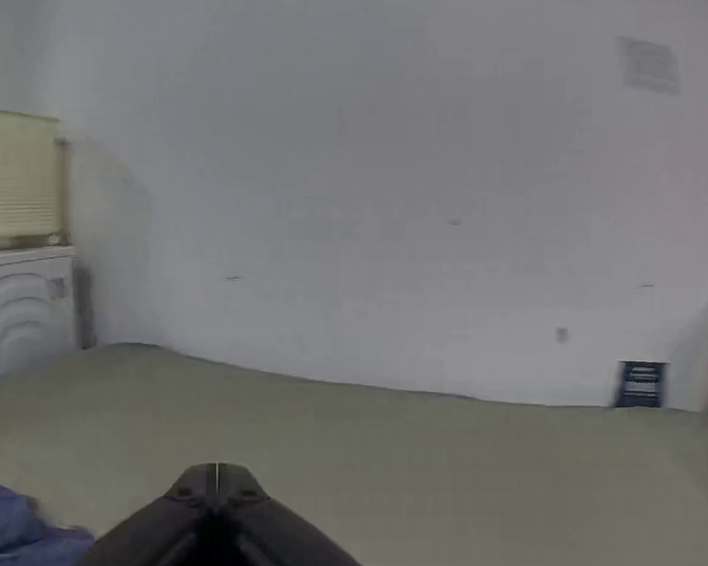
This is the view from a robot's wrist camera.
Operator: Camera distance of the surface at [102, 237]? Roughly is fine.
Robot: Around 129 centimetres.
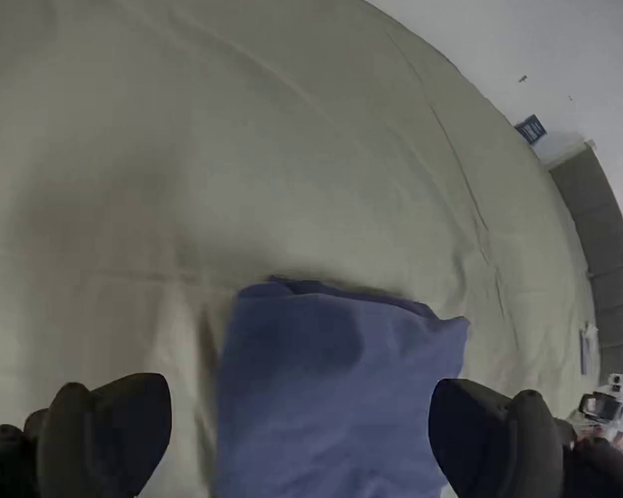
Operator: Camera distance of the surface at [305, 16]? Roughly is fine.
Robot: Around 35 centimetres.
